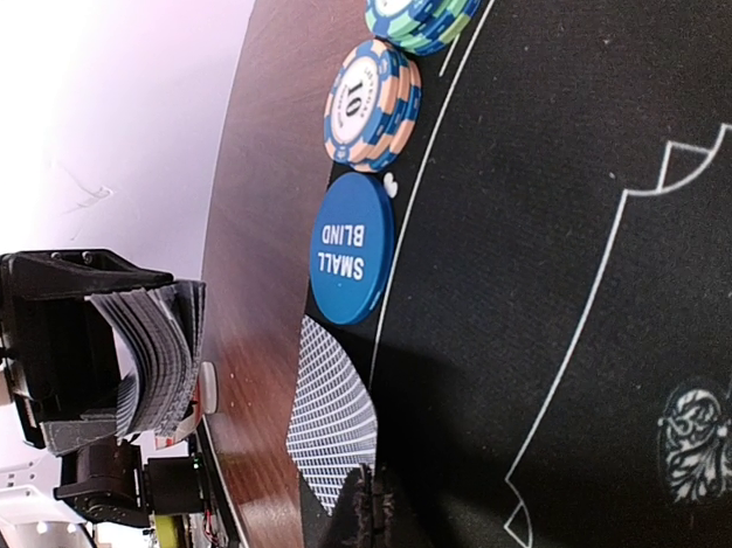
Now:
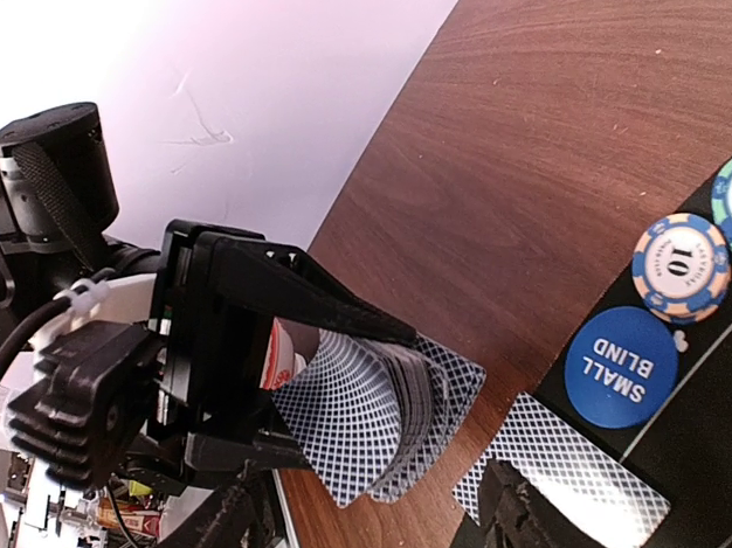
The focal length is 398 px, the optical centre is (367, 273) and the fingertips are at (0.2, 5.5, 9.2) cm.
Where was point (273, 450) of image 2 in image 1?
[96, 419]
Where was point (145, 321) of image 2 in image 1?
out of view
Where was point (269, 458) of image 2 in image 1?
[95, 427]
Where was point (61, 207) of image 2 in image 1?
out of view
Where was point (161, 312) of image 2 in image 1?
[1, 329]
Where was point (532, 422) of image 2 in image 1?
[312, 344]
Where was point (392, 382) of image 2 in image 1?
[119, 319]
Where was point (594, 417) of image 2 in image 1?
[336, 316]
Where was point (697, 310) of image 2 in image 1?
[379, 137]
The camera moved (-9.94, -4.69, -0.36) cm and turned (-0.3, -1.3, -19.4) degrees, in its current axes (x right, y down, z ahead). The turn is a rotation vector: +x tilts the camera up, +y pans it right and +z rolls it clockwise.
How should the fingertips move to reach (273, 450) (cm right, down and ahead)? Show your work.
In image 1: (96, 419)
Lens distortion: too large to triangulate
Depth ≈ 14.4 cm
Right of the camera ≈ -3.7 cm
Down from the camera ≈ 7.0 cm
From the fingertips = (right, down, depth) − fingertips = (-3.7, 7.0, 14.4) − (0.2, 5.5, 9.2) = (-3.9, 1.5, 5.2) cm
Between the fingers? no
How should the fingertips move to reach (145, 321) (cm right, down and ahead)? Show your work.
In image 1: out of view, so can't triangulate
Depth ≈ 14.5 cm
Right of the camera ≈ -9.1 cm
Down from the camera ≈ 2.0 cm
From the fingertips = (right, down, depth) − fingertips = (-9.1, 2.0, 14.5) − (0.2, 5.5, 9.2) = (-9.3, -3.5, 5.3) cm
Between the fingers? no
